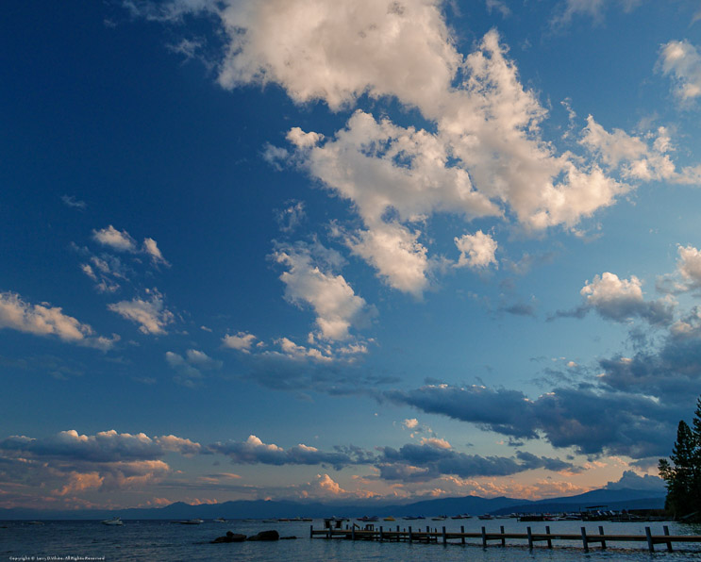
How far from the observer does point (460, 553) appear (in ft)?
202

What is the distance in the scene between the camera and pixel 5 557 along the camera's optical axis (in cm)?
7375

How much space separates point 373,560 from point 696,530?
59705 mm

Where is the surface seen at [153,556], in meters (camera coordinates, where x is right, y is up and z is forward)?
(-34.58, -48.40, 73.31)

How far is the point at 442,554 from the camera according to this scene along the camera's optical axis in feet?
198

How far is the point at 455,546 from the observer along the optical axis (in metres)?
71.0

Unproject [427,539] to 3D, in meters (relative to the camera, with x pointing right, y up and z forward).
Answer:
(14.34, -48.01, 77.50)

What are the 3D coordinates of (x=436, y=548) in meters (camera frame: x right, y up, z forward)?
(14.25, -44.39, 69.38)

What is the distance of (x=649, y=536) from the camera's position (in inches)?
1861

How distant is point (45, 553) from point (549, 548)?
294ft

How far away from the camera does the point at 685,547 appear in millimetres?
55688

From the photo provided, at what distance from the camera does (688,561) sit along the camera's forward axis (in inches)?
1682

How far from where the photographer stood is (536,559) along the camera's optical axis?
164 ft

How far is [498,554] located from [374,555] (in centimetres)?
1810

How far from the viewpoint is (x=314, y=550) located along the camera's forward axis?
2943 inches
